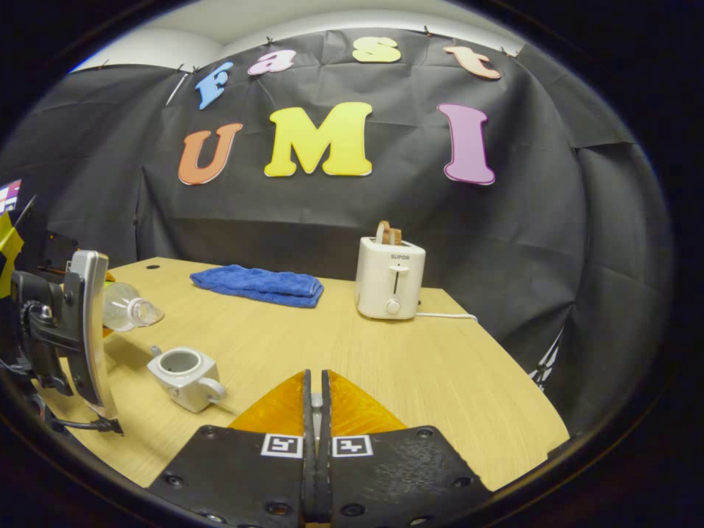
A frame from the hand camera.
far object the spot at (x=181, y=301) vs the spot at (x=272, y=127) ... The spot at (x=272, y=127).
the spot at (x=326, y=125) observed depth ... 61 centimetres.
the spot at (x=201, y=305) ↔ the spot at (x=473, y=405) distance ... 54 centimetres.
